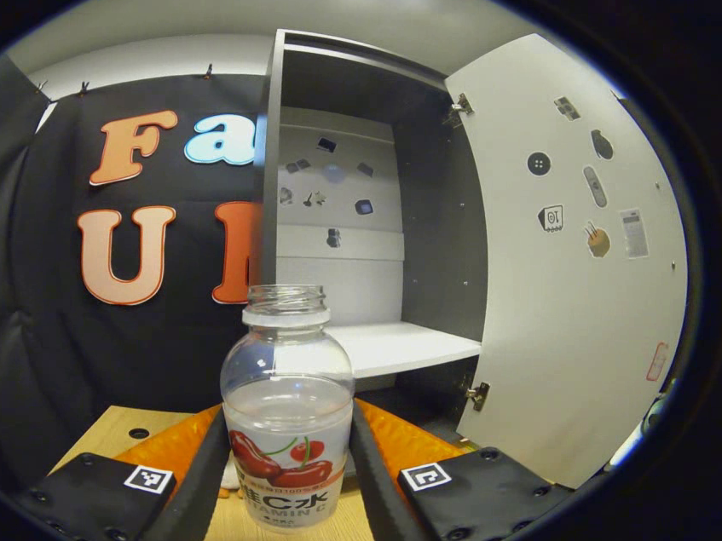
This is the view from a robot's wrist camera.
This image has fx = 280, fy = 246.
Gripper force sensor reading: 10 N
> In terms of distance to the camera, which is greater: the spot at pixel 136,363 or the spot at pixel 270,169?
the spot at pixel 136,363
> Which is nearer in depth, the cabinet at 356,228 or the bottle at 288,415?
Looks like the bottle.
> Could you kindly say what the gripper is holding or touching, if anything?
The gripper is holding a clear plastic bottle with red cherries on its label.
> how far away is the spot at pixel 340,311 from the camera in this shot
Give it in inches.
About 23.6 inches from the camera.
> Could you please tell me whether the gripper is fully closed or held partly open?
The gripper is held partly open, with its fingers apart.
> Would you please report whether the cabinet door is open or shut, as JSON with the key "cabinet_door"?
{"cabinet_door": "open"}
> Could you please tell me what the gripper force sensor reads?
The gripper force sensor reads 10 N.
